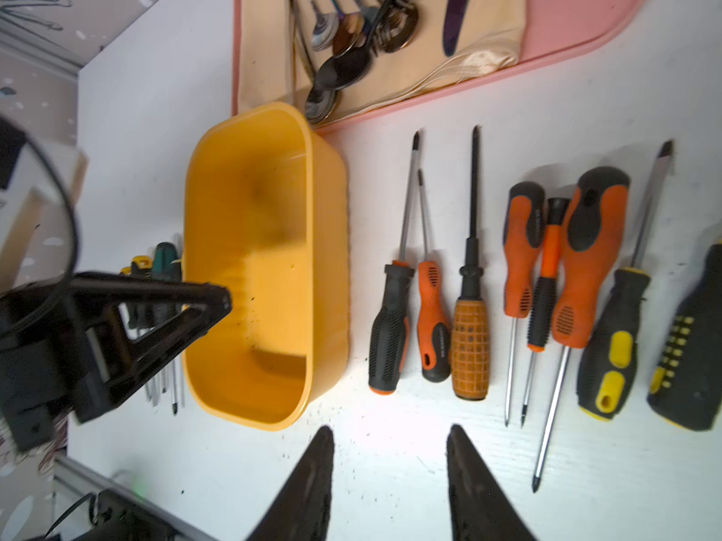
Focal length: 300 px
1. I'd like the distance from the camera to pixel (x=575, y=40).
7.5 inches
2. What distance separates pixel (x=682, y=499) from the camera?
6.3 inches
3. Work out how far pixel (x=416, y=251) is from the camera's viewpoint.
9.8 inches
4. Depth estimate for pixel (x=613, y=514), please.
6.9 inches
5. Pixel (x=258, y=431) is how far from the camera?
13.5 inches
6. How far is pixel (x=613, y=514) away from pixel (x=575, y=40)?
11.2 inches
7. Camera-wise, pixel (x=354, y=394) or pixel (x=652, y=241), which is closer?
Pixel (x=652, y=241)
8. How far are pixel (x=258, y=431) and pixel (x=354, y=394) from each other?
5.4 inches
